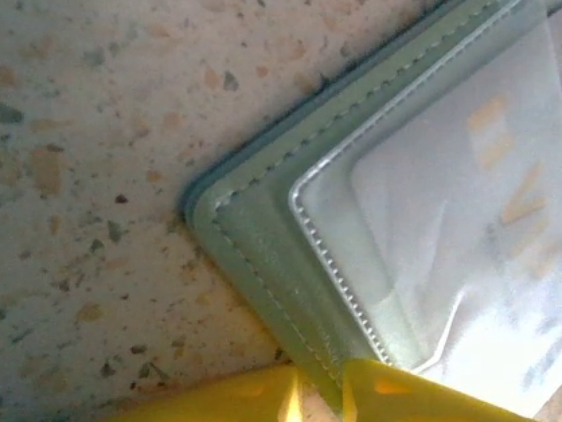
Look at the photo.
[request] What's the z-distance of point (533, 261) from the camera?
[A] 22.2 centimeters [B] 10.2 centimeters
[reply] B
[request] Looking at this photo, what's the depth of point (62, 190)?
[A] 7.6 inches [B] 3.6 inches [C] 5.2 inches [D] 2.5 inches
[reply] D
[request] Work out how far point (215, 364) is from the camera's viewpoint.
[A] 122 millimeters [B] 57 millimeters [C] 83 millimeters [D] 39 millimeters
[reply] C
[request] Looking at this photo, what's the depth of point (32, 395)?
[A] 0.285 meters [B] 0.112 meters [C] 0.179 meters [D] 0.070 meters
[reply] D
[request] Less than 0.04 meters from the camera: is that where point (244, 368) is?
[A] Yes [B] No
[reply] B
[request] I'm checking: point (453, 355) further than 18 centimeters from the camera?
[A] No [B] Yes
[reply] A
